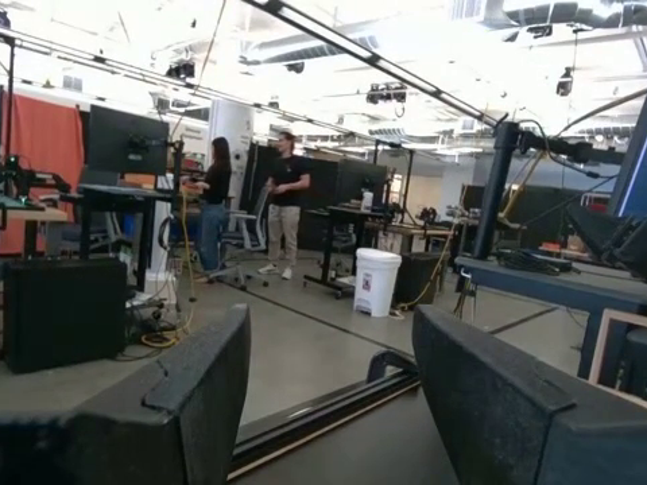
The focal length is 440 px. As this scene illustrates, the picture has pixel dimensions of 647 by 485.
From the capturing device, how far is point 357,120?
18.982ft

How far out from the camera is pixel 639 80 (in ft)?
15.606

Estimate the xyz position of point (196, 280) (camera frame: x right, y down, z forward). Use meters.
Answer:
(-1.360, 0.408, 4.555)

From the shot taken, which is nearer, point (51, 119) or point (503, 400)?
point (503, 400)

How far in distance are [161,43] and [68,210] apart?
2.285 meters

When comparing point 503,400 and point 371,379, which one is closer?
point 503,400

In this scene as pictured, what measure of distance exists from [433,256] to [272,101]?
2.818 m

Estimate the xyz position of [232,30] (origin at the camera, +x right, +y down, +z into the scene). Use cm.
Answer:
(-94.9, -220.0, 446.8)

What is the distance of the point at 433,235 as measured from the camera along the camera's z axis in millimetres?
4888

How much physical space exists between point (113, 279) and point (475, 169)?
14.674 ft

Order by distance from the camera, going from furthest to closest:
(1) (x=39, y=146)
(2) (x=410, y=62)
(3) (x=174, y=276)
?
(2) (x=410, y=62) > (3) (x=174, y=276) > (1) (x=39, y=146)

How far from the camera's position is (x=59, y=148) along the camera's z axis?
2919 millimetres

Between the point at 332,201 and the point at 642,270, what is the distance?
435.1 cm

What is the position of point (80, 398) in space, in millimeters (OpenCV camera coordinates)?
(-1178, 753, 2012)

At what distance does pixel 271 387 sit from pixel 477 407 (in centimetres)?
252.0

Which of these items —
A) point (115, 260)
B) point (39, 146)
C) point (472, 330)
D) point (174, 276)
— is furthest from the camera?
point (174, 276)

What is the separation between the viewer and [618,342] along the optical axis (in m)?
0.604

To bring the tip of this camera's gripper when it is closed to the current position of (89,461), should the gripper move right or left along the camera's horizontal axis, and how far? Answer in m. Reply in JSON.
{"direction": "left", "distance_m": 0.023}

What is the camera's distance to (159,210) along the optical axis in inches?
132.30

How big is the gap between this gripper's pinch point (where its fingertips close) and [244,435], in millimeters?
401

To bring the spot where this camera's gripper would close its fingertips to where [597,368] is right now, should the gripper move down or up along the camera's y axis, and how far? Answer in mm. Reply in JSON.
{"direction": "down", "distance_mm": 153}

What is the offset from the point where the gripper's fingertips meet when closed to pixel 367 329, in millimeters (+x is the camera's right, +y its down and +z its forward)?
(364, 725, 3662)

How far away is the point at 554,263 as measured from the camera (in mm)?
1223

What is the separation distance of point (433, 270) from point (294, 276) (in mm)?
1679

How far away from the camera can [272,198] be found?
4865mm

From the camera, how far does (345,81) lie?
18.723 feet

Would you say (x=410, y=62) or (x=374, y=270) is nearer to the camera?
(x=374, y=270)
